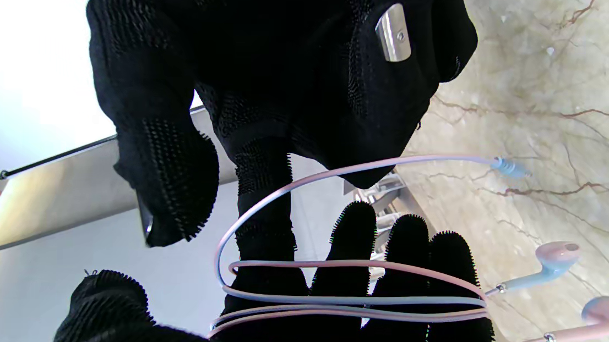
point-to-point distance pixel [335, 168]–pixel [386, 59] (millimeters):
49
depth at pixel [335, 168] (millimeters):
121
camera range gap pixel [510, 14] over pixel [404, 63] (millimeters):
138
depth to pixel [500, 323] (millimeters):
372
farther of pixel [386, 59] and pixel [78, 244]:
pixel [78, 244]
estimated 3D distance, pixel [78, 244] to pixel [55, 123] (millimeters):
471
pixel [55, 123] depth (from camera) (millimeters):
980
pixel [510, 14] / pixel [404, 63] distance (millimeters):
204
